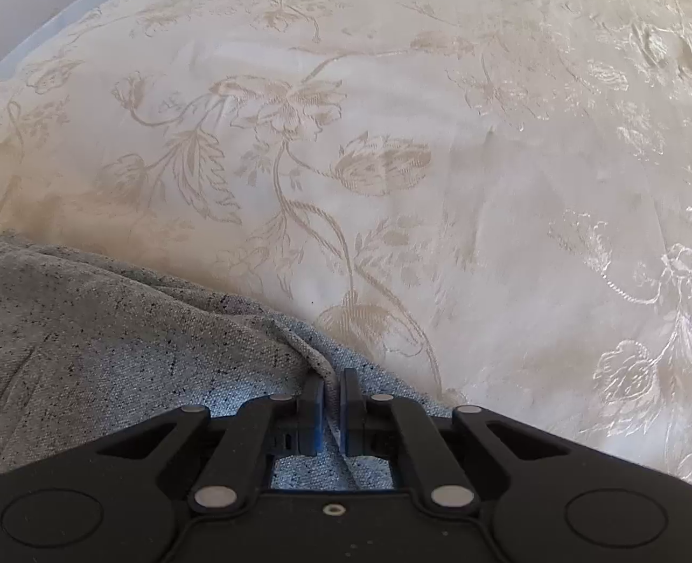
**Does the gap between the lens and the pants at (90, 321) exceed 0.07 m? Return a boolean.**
True

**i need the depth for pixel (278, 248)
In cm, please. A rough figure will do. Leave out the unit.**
19

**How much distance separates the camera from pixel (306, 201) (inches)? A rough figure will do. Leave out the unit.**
8

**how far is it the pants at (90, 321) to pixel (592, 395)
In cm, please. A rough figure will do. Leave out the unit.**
24

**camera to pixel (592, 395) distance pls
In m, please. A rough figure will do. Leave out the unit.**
0.17

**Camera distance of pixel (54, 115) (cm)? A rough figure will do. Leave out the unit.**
23

